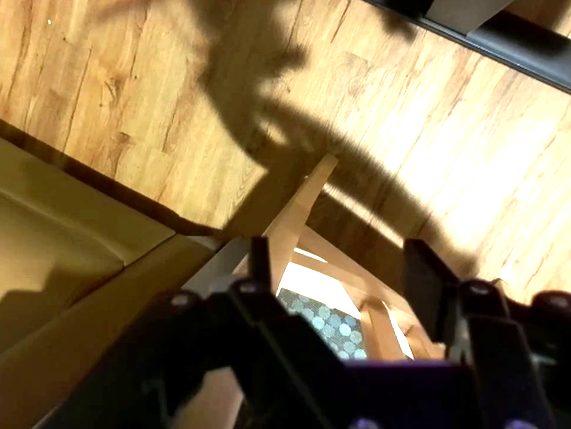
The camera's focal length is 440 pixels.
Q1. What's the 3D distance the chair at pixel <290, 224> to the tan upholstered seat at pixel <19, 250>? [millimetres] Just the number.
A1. 425

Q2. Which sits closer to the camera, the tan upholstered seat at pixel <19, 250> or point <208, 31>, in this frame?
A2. tan upholstered seat at pixel <19, 250>

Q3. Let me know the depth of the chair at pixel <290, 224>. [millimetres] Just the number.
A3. 503

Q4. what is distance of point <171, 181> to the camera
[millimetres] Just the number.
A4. 1039

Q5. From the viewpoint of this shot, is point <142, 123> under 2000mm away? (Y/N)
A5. Y

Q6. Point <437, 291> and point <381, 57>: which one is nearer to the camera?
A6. point <437, 291>

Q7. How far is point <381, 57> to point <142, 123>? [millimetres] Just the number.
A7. 553

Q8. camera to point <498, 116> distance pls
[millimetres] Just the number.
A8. 898

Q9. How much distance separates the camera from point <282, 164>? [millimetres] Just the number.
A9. 985

